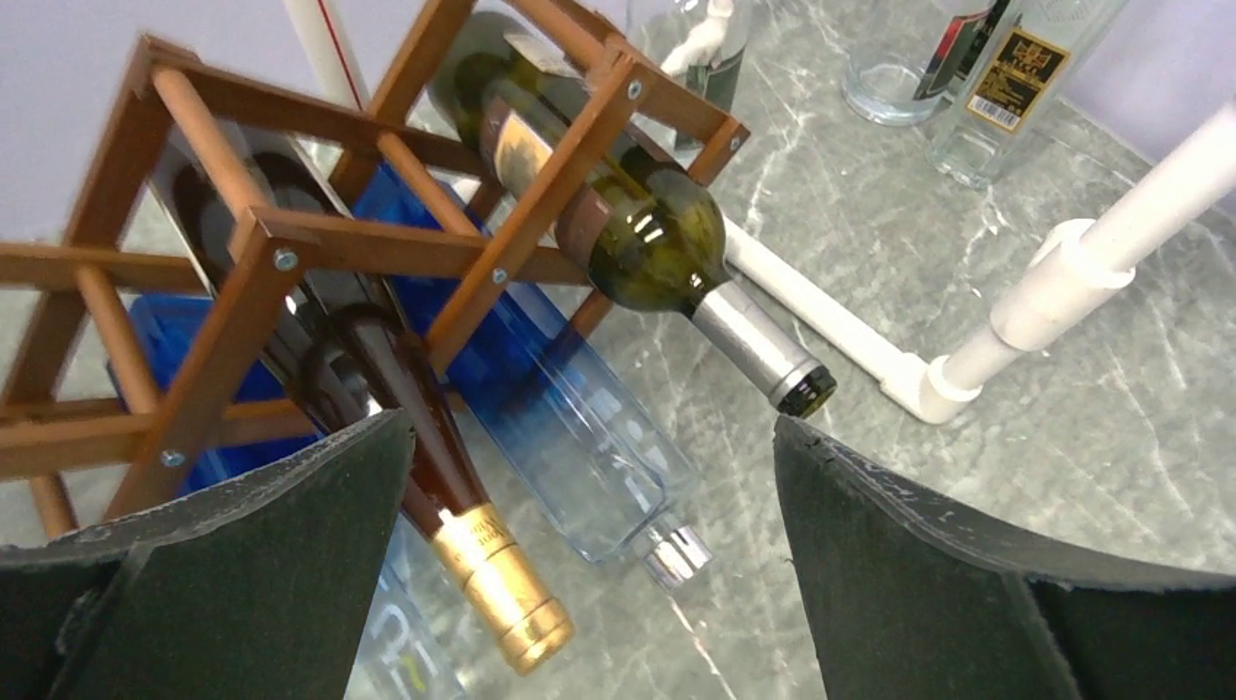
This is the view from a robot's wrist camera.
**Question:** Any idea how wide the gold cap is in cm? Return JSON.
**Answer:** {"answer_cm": 2.6}

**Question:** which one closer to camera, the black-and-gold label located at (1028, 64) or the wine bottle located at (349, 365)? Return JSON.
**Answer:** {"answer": "wine bottle"}

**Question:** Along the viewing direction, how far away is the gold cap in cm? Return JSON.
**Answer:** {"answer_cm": 23.5}

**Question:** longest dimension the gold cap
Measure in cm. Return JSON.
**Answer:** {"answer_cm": 6.3}

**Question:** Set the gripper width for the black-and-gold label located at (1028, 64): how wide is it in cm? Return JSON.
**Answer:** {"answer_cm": 4.3}

